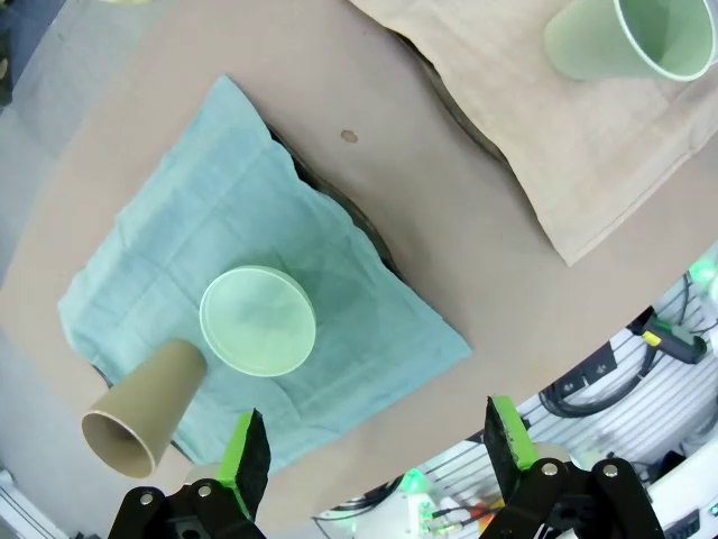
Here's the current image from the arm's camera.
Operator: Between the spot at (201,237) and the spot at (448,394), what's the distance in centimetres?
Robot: About 32.3 cm.
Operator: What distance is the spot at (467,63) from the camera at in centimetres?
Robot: About 31.8 cm.
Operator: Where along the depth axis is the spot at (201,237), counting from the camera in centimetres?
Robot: About 39.6 cm.
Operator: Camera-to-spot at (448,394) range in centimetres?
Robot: About 45.0 cm.
